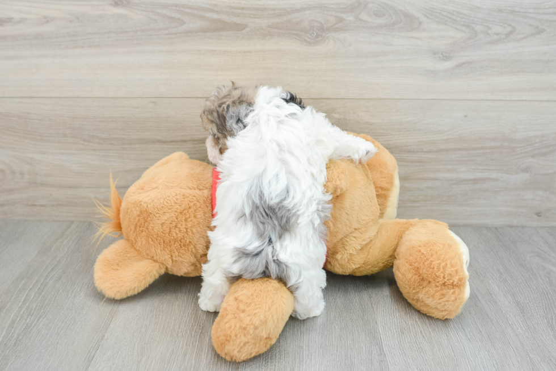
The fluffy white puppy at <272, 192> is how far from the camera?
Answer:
54.7 cm from the camera.
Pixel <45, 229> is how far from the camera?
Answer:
81.4 cm from the camera.
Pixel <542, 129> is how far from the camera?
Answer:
75.5 cm from the camera.
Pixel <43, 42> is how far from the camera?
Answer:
71.3 cm from the camera.
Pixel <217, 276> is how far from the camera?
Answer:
58.1 cm from the camera.
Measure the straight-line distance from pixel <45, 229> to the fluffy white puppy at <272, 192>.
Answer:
They're about 46.4 cm apart.
